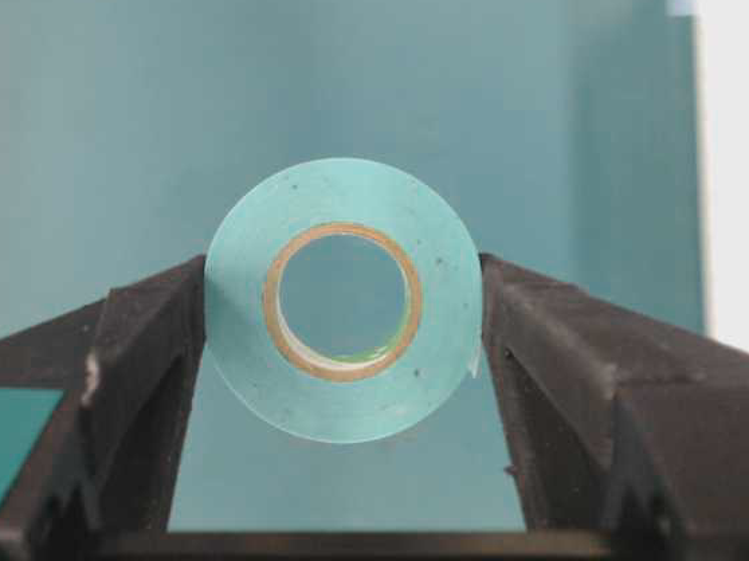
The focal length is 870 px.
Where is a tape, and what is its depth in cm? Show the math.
Position in the image: (372, 393)
Edge pixels: (343, 159), (343, 442)
Apparent span = 442 - 159 = 283 px
Physical span ≈ 5.4 cm
Depth = focal length × physical span / apparent span = 870 × 5.4 / 283 = 16.6 cm
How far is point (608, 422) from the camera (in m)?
0.096
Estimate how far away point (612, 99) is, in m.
0.346
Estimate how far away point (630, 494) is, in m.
0.093
